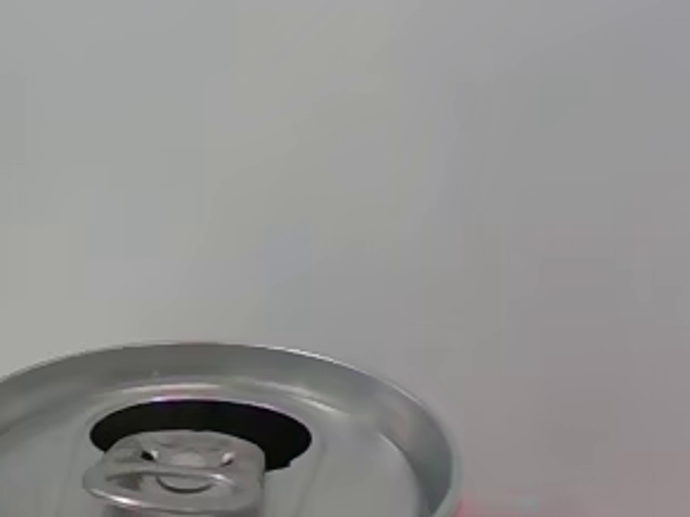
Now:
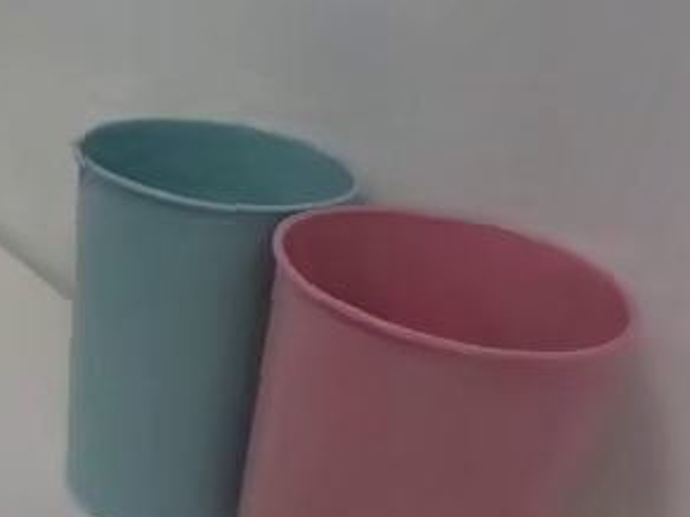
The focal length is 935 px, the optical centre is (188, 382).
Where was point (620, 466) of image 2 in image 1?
out of view
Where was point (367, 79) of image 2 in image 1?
[358, 355]
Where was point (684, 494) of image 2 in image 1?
out of view
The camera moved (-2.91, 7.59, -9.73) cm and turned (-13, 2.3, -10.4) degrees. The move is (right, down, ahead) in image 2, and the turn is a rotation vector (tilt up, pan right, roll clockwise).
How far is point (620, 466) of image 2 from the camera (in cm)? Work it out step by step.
Match in image 1: out of view, so can't triangulate
Depth by eye ≈ 47.2 cm
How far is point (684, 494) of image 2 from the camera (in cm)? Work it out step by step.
Match in image 1: out of view, so can't triangulate
Depth by eye ≈ 45.0 cm
